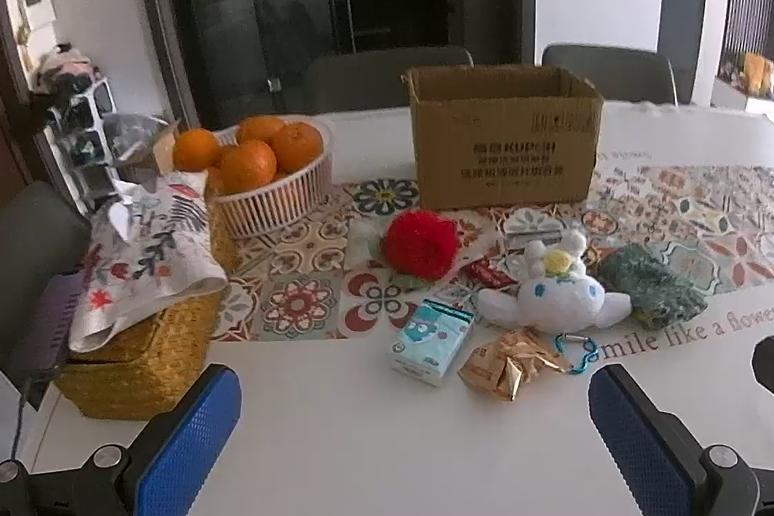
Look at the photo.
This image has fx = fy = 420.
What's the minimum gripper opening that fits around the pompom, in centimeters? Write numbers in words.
seven centimetres
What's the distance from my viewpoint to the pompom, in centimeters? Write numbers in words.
forty-two centimetres
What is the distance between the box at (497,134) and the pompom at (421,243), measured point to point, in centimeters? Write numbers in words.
seventeen centimetres
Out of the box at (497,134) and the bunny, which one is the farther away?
the box
